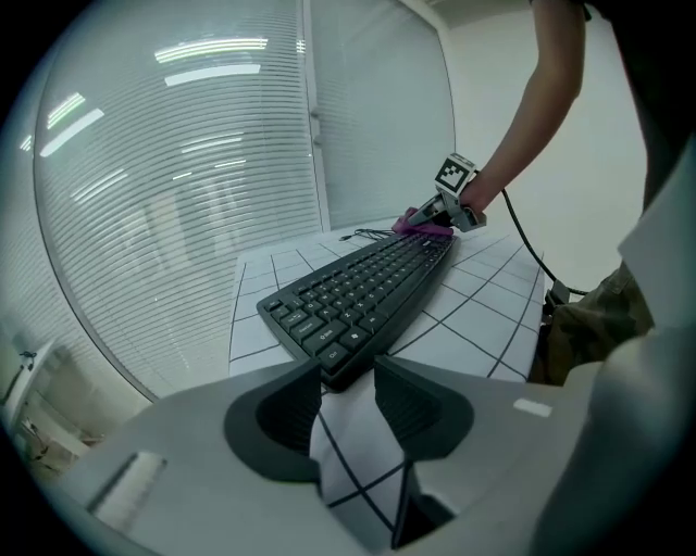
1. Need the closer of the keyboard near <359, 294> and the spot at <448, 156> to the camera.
keyboard near <359, 294>
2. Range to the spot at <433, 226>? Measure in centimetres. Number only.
37.9
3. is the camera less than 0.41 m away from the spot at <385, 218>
No.
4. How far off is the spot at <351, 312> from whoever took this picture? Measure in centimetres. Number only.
15.6
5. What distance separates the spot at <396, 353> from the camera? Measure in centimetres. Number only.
13.4
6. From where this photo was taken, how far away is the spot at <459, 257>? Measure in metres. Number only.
0.298
